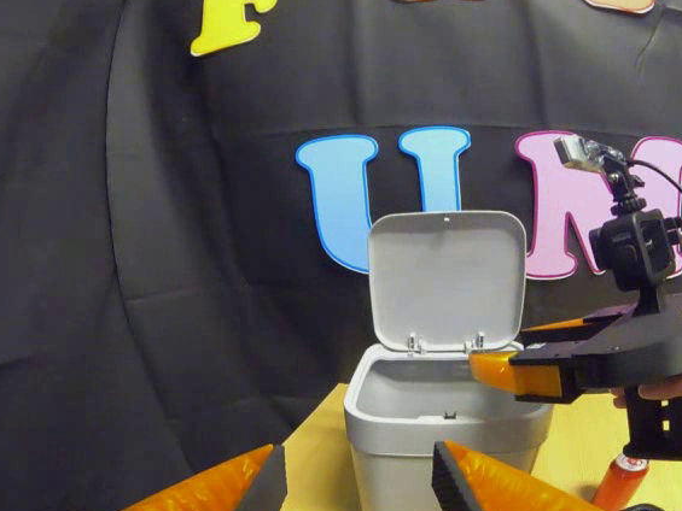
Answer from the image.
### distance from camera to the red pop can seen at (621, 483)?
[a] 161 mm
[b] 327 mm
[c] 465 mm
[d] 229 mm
b

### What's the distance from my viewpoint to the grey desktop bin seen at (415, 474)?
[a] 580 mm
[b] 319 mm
b

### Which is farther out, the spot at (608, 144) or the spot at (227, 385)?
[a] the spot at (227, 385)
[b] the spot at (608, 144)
a

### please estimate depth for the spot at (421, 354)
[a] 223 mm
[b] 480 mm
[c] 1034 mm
b

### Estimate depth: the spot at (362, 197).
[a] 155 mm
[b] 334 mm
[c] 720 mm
c

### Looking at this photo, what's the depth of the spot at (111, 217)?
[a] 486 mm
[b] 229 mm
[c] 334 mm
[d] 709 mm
d

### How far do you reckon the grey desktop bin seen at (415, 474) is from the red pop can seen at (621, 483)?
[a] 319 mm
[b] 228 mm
a

